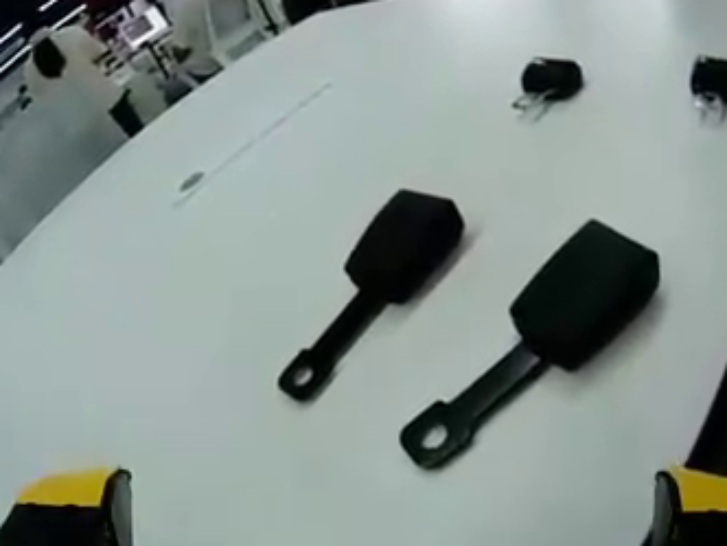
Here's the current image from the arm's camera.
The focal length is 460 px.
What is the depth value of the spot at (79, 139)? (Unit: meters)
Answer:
Approximately 1.168 meters
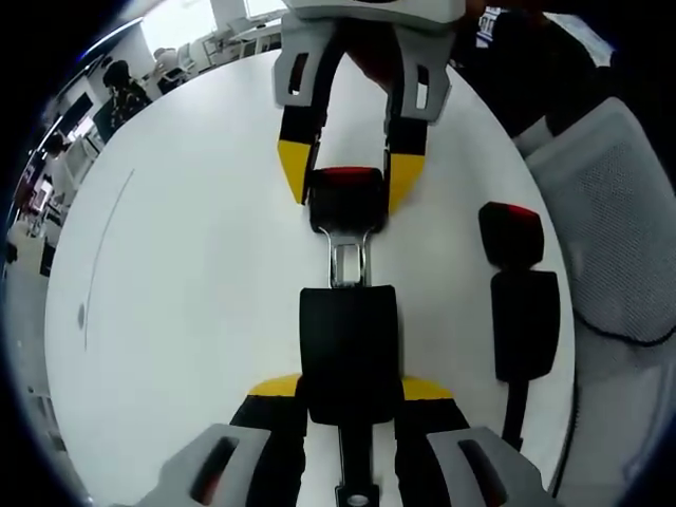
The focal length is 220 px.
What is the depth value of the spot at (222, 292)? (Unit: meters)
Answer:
Approximately 0.141 meters
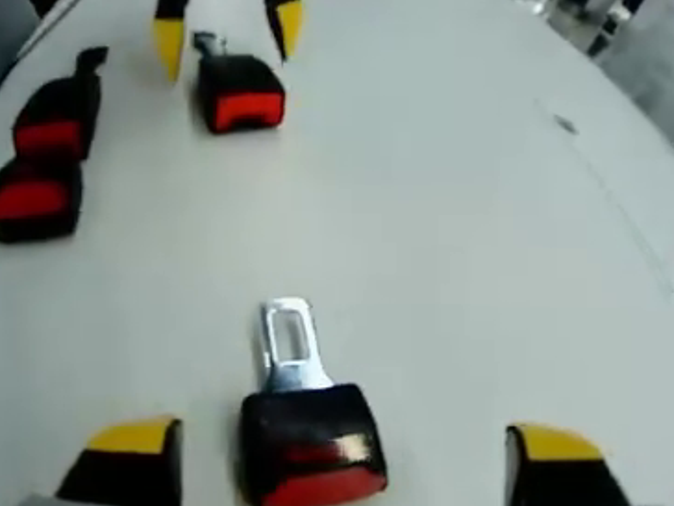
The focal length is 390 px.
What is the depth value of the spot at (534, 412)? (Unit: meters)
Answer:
Approximately 0.184 meters
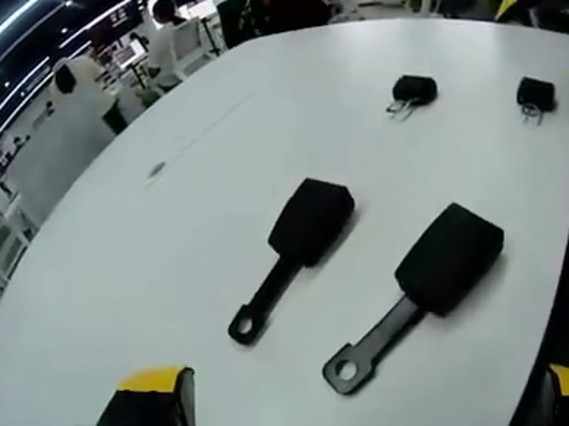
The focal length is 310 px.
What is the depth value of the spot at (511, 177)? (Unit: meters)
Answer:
Approximately 0.229 meters
